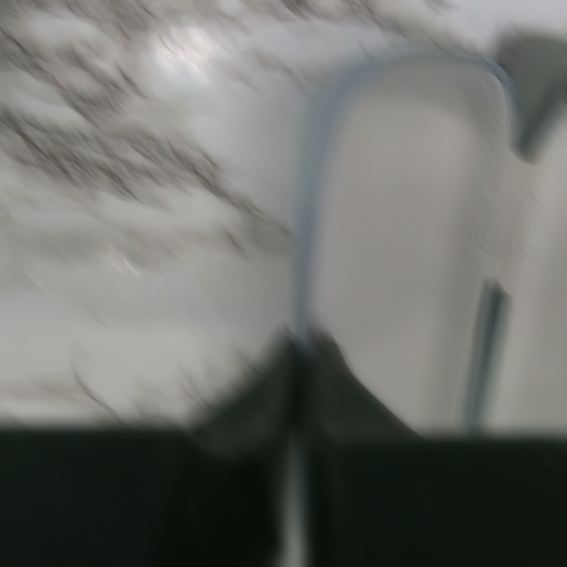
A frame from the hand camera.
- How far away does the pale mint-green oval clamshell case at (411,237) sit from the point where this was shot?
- Around 164 mm.
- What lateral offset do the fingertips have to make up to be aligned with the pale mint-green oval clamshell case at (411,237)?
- 35 mm to the right.
